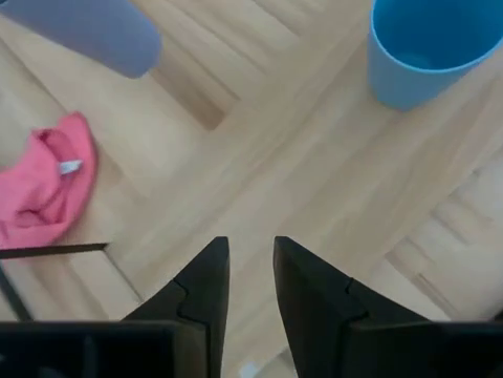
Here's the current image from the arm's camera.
Give me the in-plane correction for aiming the gripper at the light blue cup located at column 434, row 37. -> 15.7 cm to the right, then 7.7 cm up.
Distance from the jaw tips to the light blue cup located at column 434, row 37 along the approach axis? -> 19.9 cm.
